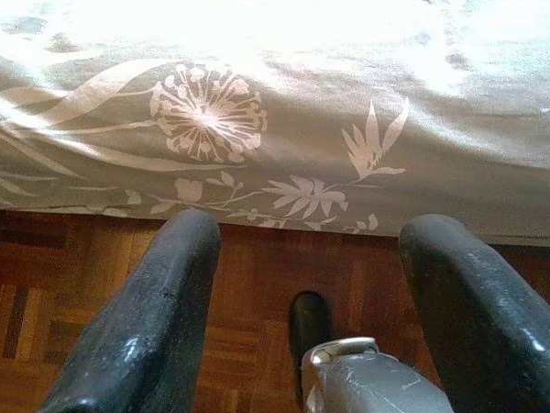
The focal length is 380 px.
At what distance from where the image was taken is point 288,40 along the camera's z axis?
23.5cm

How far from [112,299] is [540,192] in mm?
298

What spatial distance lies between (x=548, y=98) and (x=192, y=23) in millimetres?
232

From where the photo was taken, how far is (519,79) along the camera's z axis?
0.732ft

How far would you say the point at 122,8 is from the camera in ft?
0.80

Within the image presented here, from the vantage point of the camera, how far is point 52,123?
0.26 meters

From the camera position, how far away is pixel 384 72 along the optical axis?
0.23 m

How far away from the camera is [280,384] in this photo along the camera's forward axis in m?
0.65

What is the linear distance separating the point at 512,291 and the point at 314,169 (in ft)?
0.70

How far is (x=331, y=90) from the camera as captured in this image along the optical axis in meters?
0.23

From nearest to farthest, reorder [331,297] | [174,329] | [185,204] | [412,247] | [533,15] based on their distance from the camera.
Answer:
[174,329] < [412,247] < [533,15] < [185,204] < [331,297]

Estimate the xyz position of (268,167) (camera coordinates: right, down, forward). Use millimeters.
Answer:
(-5, -29, 275)

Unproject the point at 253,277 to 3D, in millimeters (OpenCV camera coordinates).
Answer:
(-40, 132, 677)

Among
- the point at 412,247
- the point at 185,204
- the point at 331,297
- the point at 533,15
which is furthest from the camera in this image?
the point at 331,297

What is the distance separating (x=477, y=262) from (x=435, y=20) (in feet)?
0.70

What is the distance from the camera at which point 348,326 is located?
2.125 feet

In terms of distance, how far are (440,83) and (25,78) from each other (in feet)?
0.90

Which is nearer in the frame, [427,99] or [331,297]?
[427,99]

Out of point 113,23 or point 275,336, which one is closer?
point 113,23

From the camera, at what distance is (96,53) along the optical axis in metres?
0.24

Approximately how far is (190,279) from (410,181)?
22.5 centimetres

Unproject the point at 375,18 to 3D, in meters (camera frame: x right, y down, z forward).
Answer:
(0.064, -0.120, 0.232)

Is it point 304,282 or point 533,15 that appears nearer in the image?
point 533,15
